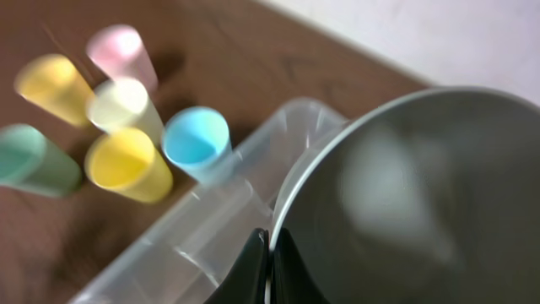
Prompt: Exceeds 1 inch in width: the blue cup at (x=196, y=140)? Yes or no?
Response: Yes

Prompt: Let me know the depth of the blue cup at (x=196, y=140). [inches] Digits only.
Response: 13.7

